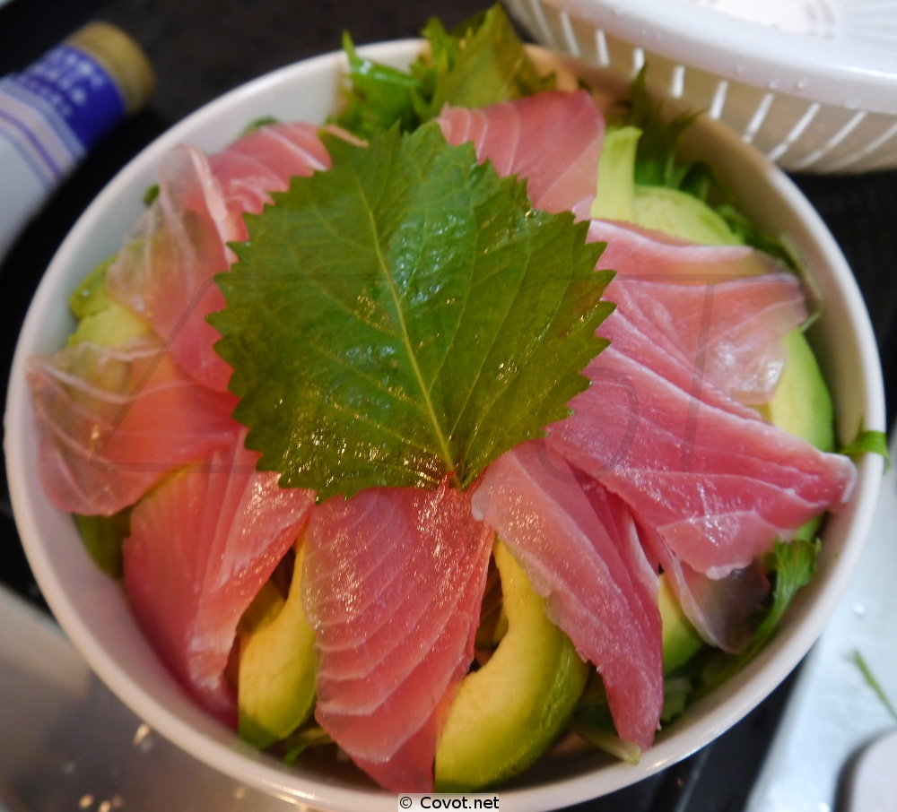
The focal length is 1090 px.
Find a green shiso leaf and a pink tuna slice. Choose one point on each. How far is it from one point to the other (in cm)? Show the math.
Green shiso leaf: at (405, 319), depth: about 23.5 cm
Pink tuna slice: at (392, 620), depth: about 22.8 cm
Offset in the image plane: about 6.4 cm
Depth offset = 23.5 - 22.8 = 0.7 cm
Total distance = sqrt(offset in the image plane^2 + depth offset^2) = sqrt(6.4^2 + 0.7^2) = 6.4 cm
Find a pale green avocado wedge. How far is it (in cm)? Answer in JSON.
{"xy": [511, 695], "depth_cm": 21.9}
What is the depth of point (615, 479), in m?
0.23
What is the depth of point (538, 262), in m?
0.24
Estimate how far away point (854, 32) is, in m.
0.31
